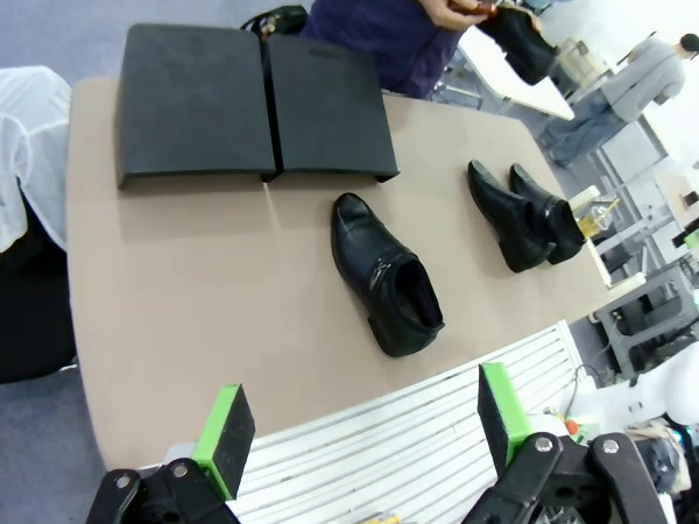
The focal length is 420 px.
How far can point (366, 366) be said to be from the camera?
1.942 feet

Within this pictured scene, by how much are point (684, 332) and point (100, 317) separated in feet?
10.11

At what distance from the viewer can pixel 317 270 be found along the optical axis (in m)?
0.62

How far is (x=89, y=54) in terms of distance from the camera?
1.59 m

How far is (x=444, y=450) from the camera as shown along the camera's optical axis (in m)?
0.74

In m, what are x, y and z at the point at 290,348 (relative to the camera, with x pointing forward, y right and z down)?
(0.551, -0.078, 0.115)

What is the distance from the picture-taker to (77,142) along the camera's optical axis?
51.3 cm

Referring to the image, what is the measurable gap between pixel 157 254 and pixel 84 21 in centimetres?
203.4

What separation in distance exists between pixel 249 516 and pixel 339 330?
32.0 cm

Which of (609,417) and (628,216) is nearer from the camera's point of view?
(609,417)

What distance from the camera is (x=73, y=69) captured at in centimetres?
152.5

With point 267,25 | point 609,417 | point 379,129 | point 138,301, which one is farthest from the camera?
point 267,25

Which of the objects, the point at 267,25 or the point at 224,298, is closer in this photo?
the point at 224,298

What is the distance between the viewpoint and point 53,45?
4.949 ft

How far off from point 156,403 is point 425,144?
72.2 centimetres

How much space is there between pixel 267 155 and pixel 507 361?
0.70 meters

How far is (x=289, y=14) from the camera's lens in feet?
5.73

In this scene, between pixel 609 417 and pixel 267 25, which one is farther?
pixel 267 25

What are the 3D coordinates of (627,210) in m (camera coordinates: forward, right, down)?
(3.440, 2.665, -0.504)

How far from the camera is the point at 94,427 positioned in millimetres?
392

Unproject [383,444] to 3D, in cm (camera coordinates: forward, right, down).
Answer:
(69.6, 5.9, 32.0)

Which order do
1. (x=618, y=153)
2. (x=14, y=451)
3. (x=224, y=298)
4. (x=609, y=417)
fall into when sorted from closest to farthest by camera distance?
(x=224, y=298)
(x=609, y=417)
(x=14, y=451)
(x=618, y=153)

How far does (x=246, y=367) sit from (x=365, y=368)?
0.564 ft
